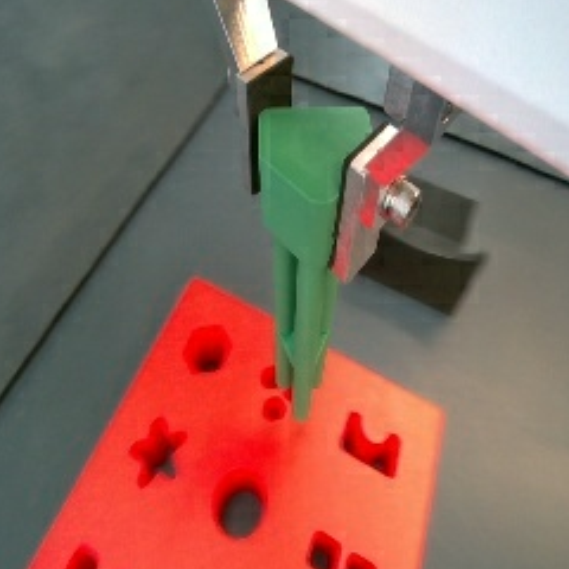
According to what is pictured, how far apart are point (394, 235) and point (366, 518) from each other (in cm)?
19.6

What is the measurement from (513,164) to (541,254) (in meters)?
0.120

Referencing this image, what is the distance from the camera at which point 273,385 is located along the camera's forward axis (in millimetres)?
311

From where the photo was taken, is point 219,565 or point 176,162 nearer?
point 219,565

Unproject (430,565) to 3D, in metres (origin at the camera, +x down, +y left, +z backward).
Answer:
(0.163, -0.113, -0.285)

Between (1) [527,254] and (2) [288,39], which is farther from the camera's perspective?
(2) [288,39]

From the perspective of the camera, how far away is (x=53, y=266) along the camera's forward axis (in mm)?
359

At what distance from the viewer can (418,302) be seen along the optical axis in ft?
1.301

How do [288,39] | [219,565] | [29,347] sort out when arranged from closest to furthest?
[219,565] → [29,347] → [288,39]

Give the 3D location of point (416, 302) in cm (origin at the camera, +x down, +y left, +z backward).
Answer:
(1.4, -14.0, -39.7)

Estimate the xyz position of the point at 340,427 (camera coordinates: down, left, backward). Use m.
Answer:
(0.082, -0.042, -0.281)

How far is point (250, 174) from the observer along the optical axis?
0.491 feet

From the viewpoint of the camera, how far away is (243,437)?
0.898 ft

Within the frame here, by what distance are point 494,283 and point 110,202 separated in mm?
432

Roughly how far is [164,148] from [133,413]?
28.1cm

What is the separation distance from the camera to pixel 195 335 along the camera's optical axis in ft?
1.034

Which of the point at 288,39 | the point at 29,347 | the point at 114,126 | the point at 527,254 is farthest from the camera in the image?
the point at 288,39

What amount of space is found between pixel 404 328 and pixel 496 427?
0.347 ft

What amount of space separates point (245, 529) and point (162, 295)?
19.4cm

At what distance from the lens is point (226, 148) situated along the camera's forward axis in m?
0.495

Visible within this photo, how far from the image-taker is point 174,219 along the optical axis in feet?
1.424

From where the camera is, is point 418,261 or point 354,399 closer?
point 354,399

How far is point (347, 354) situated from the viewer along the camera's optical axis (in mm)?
364
